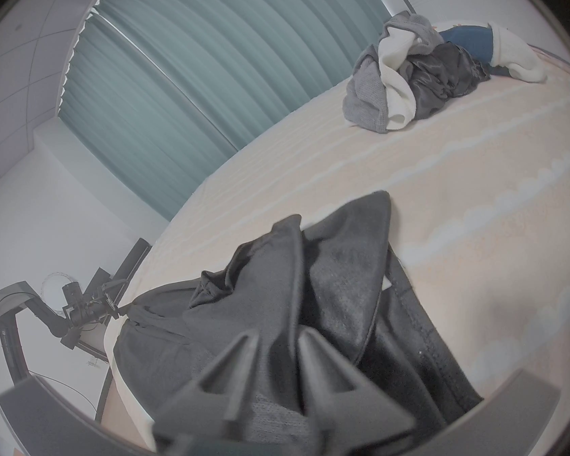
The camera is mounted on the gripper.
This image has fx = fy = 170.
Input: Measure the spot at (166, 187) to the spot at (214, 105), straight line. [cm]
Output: ~114.1 centimeters.
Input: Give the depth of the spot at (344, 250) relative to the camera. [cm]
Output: ~12.7 centimeters.
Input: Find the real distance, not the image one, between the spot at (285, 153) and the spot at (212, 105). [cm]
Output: ~133.2 centimeters.
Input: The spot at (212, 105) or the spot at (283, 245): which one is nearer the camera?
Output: The spot at (283, 245).
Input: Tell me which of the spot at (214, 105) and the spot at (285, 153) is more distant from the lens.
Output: The spot at (214, 105).
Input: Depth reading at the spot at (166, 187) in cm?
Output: ~180.9 centimeters.
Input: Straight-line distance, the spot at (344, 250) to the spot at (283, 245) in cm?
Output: ~5.7 centimeters.
